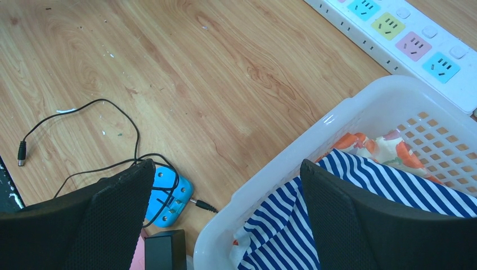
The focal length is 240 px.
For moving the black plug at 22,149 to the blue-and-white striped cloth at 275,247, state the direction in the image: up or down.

Down.

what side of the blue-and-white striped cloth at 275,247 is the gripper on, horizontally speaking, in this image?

Left.

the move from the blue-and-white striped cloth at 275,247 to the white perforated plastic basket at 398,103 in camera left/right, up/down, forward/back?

Right by 4.7 inches; up by 5.5 inches; back by 0.2 inches.

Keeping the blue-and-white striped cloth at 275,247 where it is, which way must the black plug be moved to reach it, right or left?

Right.

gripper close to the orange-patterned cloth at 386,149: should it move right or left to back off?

Left.

